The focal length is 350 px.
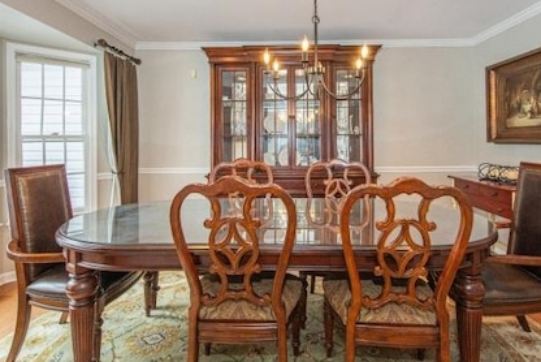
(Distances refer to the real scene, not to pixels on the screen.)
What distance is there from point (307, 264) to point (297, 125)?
2294mm

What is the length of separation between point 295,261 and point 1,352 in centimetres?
179

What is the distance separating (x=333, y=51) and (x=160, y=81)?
196 centimetres

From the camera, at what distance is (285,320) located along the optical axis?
1.53 metres

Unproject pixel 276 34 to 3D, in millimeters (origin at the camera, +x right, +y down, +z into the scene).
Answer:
(64, -1534, 3483)

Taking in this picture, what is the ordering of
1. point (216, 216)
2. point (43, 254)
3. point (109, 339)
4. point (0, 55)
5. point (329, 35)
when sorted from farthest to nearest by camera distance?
point (329, 35) → point (0, 55) → point (109, 339) → point (43, 254) → point (216, 216)

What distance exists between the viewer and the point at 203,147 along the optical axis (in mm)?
3984

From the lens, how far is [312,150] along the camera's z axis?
3.66m

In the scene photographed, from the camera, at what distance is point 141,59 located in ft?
12.7

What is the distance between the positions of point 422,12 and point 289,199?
8.40ft

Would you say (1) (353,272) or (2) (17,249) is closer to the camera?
(1) (353,272)

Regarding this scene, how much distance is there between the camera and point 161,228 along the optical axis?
1.79 metres

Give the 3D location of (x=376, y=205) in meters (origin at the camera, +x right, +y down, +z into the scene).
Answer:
(0.72, 0.15, 2.37)

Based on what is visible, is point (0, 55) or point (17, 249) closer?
point (17, 249)

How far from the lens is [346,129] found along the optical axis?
3.64 metres

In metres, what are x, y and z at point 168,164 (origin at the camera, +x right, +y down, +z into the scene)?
(-1.16, -0.20, 4.00)

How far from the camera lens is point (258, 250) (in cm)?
143

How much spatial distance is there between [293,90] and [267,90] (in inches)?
10.9

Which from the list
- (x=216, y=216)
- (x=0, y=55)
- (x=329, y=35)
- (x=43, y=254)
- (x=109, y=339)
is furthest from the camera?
(x=329, y=35)

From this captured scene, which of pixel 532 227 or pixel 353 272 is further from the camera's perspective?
pixel 532 227

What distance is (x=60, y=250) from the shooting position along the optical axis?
2.06 metres

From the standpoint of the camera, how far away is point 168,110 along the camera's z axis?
3920 mm

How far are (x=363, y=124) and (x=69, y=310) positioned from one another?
9.57 feet
